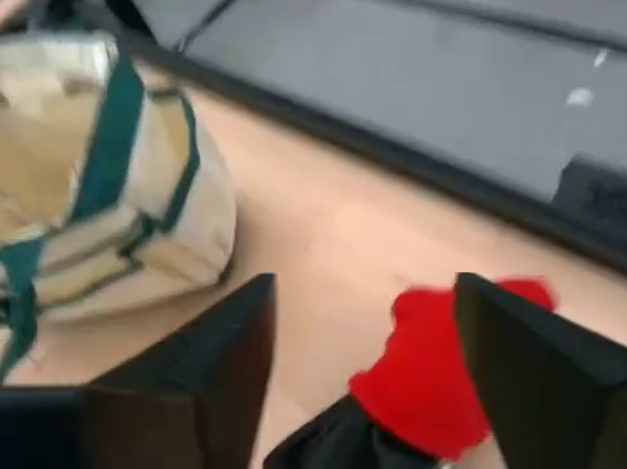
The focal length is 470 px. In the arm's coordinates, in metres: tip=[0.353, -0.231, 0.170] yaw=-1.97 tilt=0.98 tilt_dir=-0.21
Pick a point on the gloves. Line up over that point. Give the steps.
Gloves: pixel (440, 368)
Spot straight below the gripper: (415, 398)
Gap right in the picture: about 0.012 m
Gap up in the picture: about 0.013 m
Picture right, in the arm's axes = (cos(yaw), sin(yaw)) = (cos(-1.97), sin(-1.97)) = (-0.389, -0.921)
Picture up, in the arm's axes = (-sin(yaw), cos(yaw)) = (0.921, -0.389)
Move = gap right * picture right + gap up * picture up = 0.012 * (-0.389, -0.921) + 0.013 * (0.921, -0.389) = (0.007, -0.016) m
Goal = tip + move = (0.353, -0.231) + (0.007, -0.016) = (0.360, -0.247) m
Distance to move = sqrt(0.007^2 + (-0.016)^2) = 0.017 m
Already lined up (within 0.02 m)? 0.017 < 0.02, so yes
